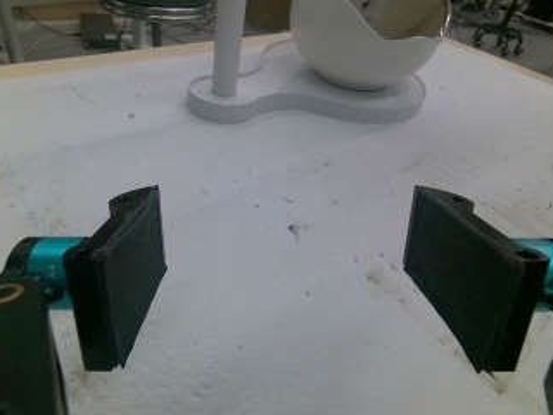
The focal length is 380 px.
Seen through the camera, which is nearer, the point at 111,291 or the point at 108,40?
the point at 111,291

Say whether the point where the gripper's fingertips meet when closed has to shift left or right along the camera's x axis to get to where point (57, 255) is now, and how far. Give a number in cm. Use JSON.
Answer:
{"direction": "left", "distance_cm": 4.9}

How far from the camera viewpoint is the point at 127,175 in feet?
0.743

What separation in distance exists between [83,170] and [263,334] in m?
0.149

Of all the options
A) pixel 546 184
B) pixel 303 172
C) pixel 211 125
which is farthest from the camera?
pixel 546 184

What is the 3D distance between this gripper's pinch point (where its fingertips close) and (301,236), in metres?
0.102

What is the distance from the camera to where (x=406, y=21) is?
0.345 m

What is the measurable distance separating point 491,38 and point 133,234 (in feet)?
12.954

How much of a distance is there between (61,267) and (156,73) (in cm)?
30.6

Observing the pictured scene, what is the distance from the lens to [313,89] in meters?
0.339

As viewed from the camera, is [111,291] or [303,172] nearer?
[111,291]

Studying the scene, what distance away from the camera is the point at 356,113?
1.082ft

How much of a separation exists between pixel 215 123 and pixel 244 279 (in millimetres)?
150

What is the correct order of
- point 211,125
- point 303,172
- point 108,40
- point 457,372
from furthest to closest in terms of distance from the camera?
1. point 108,40
2. point 211,125
3. point 303,172
4. point 457,372

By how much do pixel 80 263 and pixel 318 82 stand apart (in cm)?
32.1

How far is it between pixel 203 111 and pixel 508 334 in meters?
0.258

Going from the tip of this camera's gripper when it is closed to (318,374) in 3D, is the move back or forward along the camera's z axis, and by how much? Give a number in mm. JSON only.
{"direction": "forward", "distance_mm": 41}

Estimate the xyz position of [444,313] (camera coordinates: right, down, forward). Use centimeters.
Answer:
(4.2, 2.6, 9.6)

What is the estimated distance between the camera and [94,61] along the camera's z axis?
0.338 metres

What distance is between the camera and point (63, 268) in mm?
76

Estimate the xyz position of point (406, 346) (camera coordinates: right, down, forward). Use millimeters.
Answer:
(59, 63, 173)

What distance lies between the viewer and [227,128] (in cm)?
28.8

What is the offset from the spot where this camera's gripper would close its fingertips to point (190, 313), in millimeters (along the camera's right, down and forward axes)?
(-40, 40, 51)

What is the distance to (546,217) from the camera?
0.275m

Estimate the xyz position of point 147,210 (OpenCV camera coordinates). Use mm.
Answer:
(-33, 1, 94)

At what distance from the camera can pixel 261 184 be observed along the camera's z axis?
0.244 m
